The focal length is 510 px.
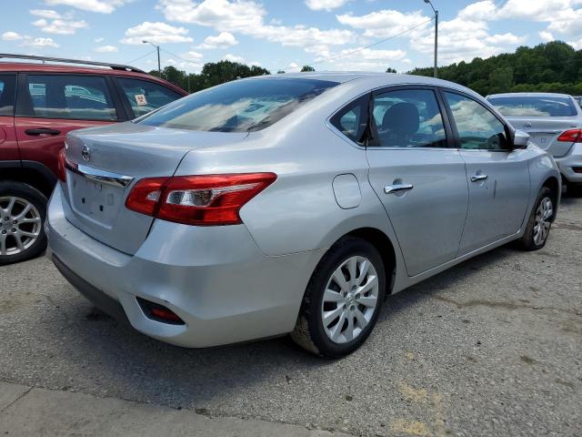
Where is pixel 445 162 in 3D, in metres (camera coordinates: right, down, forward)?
(1.02, -0.37, 3.40)

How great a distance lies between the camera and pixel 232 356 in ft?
9.53

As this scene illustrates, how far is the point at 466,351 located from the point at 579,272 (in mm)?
2066

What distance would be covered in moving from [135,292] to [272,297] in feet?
2.03

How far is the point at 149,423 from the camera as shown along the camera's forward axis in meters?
2.29

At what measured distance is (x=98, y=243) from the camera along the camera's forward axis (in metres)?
2.55

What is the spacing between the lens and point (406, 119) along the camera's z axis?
10.7 ft

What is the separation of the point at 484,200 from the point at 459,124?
0.60 meters

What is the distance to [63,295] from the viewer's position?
3699mm

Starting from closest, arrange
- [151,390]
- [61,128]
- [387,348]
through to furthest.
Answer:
[151,390] → [387,348] → [61,128]

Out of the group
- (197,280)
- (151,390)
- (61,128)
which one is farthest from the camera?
(61,128)

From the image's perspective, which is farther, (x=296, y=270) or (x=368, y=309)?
(x=368, y=309)

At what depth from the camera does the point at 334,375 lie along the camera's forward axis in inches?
107

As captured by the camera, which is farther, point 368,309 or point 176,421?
point 368,309

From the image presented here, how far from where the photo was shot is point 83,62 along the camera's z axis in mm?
4941

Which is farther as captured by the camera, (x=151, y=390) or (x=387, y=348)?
(x=387, y=348)

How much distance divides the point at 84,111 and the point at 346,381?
347 centimetres

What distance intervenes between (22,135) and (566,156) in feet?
21.7

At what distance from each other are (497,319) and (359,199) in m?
1.49

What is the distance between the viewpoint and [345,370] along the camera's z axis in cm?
277

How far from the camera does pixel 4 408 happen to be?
238 centimetres

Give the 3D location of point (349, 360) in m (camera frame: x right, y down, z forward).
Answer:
(0.33, 0.79, 2.87)

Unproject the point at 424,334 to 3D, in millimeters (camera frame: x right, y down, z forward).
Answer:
(835, 727, 3209)
